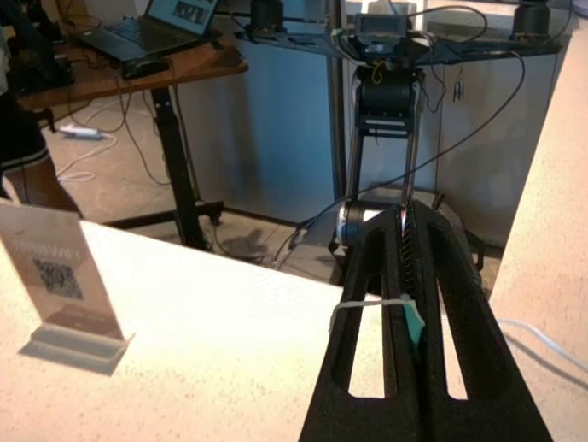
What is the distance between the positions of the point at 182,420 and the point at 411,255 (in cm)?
42.7

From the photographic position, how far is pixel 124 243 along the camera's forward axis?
70.4 centimetres

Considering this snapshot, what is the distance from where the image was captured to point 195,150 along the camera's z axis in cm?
201.6

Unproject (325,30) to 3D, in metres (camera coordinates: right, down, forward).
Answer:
(0.093, -0.525, 1.549)

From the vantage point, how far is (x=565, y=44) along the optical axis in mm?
1200

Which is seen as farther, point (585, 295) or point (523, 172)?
point (523, 172)

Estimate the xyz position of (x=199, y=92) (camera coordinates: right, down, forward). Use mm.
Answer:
(-298, -414, 1862)

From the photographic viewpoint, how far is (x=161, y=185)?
239.7cm

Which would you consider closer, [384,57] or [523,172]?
[384,57]

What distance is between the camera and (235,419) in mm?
474

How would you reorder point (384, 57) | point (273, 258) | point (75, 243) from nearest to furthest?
1. point (75, 243)
2. point (384, 57)
3. point (273, 258)

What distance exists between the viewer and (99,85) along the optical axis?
4.254 feet

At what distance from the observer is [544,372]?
471 millimetres

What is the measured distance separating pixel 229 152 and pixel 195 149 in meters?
0.144

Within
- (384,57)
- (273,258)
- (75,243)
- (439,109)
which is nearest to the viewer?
(75,243)

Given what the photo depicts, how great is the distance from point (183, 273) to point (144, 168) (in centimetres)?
199.1

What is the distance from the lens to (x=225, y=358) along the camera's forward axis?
0.532 m

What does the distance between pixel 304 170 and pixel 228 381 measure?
138.3 cm

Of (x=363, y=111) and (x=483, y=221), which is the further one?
(x=483, y=221)

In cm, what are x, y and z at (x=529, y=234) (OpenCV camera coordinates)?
(28.8, 1.6, 64.4)

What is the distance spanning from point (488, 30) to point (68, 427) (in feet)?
3.965

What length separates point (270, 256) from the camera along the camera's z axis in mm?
1895

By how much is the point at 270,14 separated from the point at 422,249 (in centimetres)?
136.1
